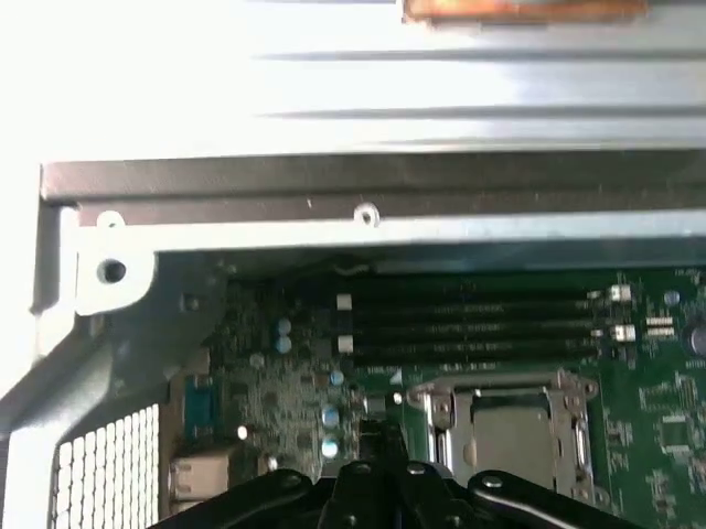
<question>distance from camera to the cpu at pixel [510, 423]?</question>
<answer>0.219 metres</answer>
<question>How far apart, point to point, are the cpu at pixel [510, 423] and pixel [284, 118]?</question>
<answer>0.215 metres</answer>
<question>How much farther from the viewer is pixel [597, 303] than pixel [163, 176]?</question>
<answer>0.146 metres</answer>
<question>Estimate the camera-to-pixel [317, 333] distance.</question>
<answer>0.230 metres</answer>
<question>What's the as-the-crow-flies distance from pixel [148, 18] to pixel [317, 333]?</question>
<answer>0.225 metres</answer>
